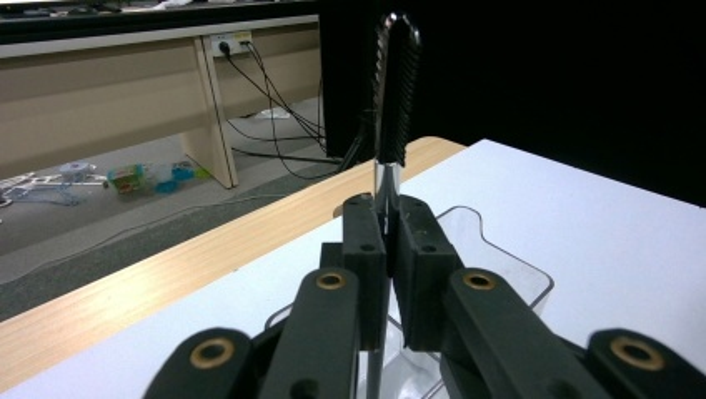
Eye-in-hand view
the spot at (x=172, y=132) depth estimate: 143.2cm
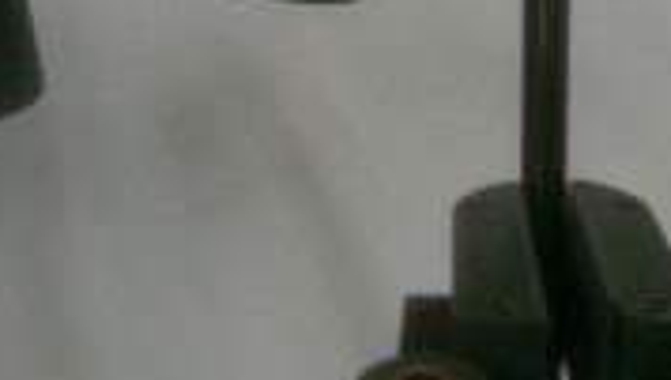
the spot at (x=360, y=269) depth estimate: 21.7cm
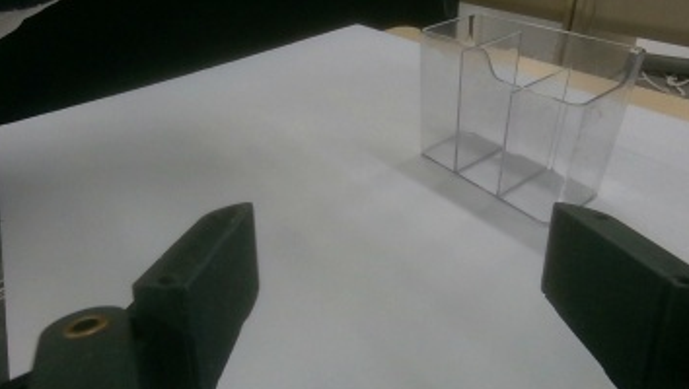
the spot at (x=435, y=349) depth estimate: 21.0cm
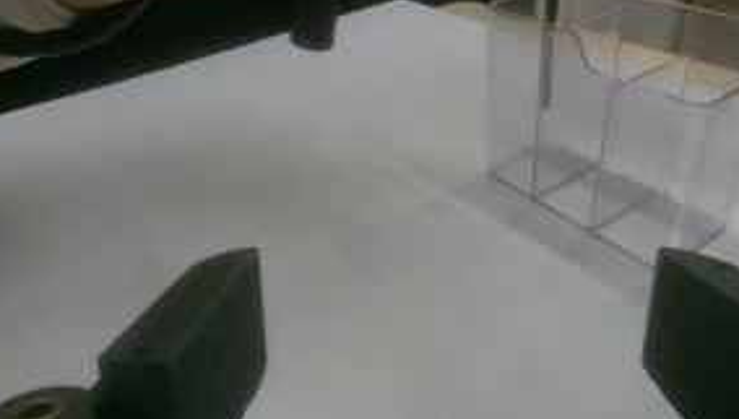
the spot at (x=230, y=118) depth estimate: 45.6cm
